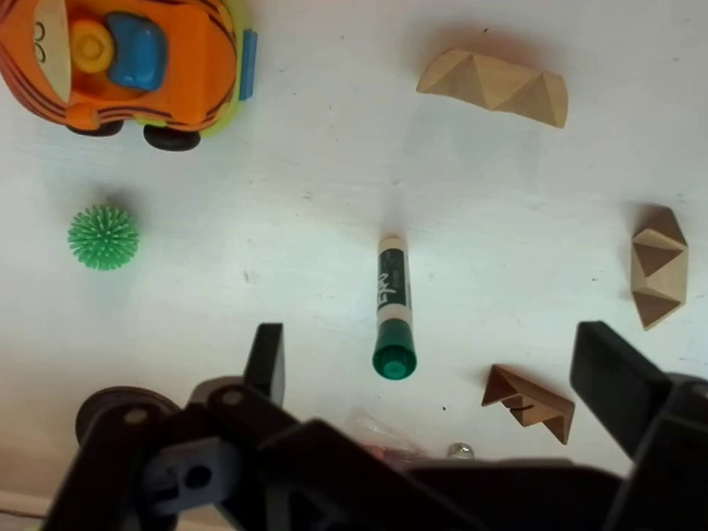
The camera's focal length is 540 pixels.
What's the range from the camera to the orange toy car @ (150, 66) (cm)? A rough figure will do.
23
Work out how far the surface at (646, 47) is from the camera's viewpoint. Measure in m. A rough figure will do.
0.27
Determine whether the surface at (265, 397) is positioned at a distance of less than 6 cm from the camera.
no
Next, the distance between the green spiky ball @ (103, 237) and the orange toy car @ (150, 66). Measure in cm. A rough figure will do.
11
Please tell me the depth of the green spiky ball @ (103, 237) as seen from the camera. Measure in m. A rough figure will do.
0.29
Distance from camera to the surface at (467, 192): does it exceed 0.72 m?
no
